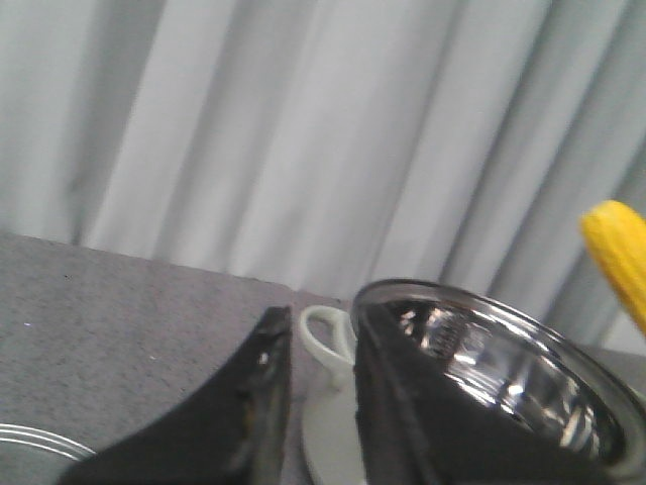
Question: What's the depth to the spot at pixel (132, 448)?
Answer: 0.06 m

Question: Compared with the spot at pixel (527, 231), is the spot at pixel (357, 69) farther from the camera? Return a boolean.
Answer: false

Question: From this vantage point, how far off is the spot at pixel (179, 207)?
Answer: 0.64 m

Question: how far away is the spot at pixel (437, 328) from the camera in this shot
Answer: 0.49 m

Question: Which is farther from the spot the photo was taken from, the spot at pixel (57, 264) or the spot at pixel (439, 162)?
Answer: the spot at pixel (439, 162)

